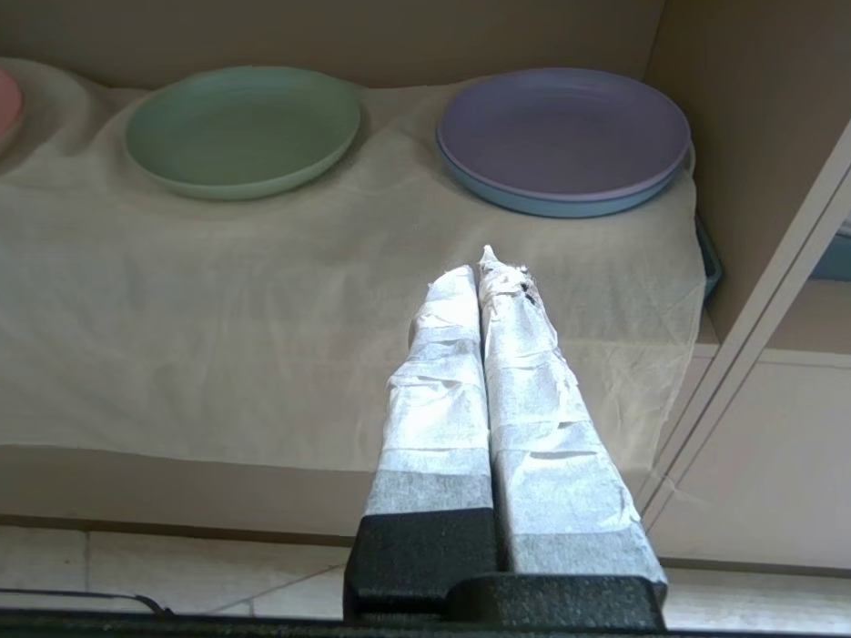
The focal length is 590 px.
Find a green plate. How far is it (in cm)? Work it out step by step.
Location: (238, 134)
Edges: (126, 132), (356, 132)
Apparent size = 356 - 126 = 230 px
True size ~ 19.0 cm
Depth = focal length * true size / apparent size = 590 * 19.0 / 230 = 48.7 cm
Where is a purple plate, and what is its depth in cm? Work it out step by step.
Location: (558, 134)
Edges: (437, 134), (689, 134)
Apparent size = 689 - 437 = 252 px
True size ~ 19.1 cm
Depth = focal length * true size / apparent size = 590 * 19.1 / 252 = 44.7 cm
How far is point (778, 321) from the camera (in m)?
0.421
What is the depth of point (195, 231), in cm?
42.0
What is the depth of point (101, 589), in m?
0.679
